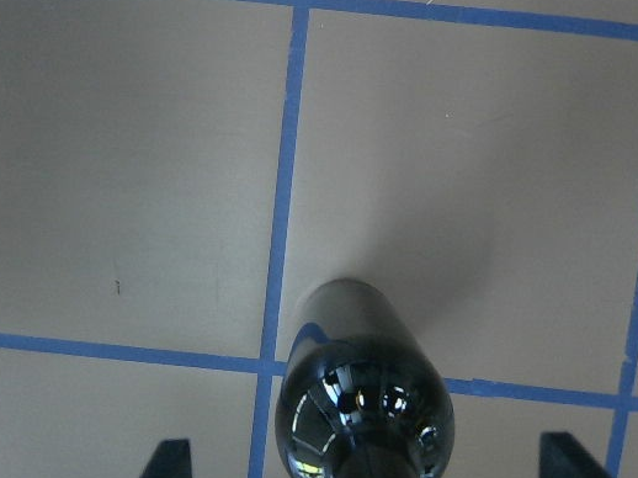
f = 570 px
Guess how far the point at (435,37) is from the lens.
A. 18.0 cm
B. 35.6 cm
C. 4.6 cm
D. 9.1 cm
B. 35.6 cm
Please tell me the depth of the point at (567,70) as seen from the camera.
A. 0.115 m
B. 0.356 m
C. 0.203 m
B. 0.356 m
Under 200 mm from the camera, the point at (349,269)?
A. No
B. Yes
A. No
